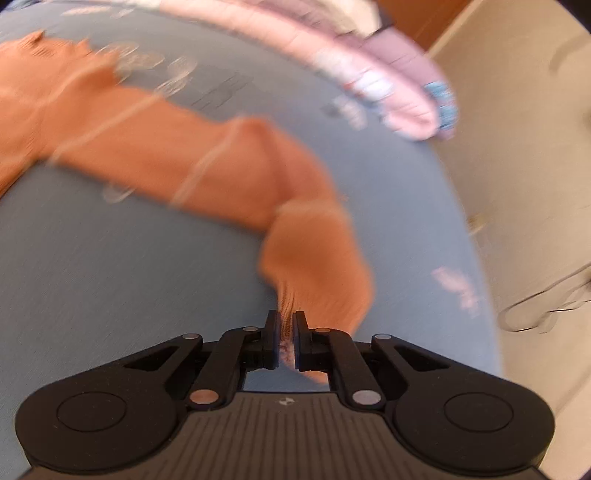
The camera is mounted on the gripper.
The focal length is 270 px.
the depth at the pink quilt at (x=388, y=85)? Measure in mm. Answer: ~553 millimeters.
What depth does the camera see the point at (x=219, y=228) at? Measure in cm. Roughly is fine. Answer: ~22 centimeters.
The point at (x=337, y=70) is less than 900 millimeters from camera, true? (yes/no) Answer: Yes.
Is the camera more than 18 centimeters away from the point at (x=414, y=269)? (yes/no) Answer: Yes.
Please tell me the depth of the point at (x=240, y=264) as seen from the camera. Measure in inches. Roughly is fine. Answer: ~8 inches.
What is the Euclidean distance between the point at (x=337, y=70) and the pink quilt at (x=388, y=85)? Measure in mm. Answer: ~130 millimeters.
